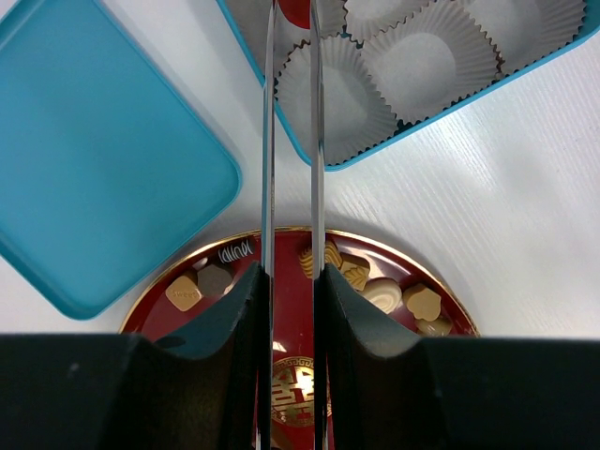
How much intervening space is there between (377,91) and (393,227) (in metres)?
0.101

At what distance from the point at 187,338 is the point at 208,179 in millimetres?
209

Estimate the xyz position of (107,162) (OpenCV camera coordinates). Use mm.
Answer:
(-143, -48, 269)

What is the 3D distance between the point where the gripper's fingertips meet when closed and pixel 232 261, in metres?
0.139

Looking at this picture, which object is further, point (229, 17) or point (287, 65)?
point (287, 65)

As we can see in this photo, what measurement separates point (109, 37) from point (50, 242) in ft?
0.526

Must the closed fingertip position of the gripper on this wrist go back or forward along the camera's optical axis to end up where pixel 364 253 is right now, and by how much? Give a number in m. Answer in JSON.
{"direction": "forward", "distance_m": 0.122}

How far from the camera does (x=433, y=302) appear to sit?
0.271 metres

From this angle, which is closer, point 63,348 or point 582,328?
point 63,348

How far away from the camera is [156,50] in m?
0.250

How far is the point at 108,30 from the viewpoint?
0.246 m

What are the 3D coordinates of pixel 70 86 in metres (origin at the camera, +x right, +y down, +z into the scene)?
(-0.162, -0.099, 0.257)

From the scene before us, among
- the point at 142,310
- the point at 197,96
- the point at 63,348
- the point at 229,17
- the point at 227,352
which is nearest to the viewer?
the point at 63,348

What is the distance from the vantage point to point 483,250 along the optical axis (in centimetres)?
28.0

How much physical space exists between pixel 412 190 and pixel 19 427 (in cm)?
26.6

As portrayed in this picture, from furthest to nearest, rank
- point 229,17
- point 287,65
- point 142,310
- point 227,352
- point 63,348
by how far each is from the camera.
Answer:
point 142,310
point 287,65
point 229,17
point 227,352
point 63,348

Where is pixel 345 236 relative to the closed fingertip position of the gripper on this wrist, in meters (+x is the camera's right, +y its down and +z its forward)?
(0.034, -0.012, 0.107)

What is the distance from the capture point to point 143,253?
28.6 cm

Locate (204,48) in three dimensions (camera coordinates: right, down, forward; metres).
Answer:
(-0.065, -0.122, 0.249)

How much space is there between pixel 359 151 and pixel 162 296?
0.607ft

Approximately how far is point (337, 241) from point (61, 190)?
0.690 feet

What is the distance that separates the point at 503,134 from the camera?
25.9cm

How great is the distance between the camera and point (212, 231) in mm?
281

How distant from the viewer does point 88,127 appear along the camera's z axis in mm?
263

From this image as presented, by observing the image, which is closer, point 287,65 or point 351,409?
point 351,409

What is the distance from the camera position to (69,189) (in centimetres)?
27.5

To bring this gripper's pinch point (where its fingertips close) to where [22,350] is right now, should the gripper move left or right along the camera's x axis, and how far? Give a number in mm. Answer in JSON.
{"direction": "left", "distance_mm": 22}
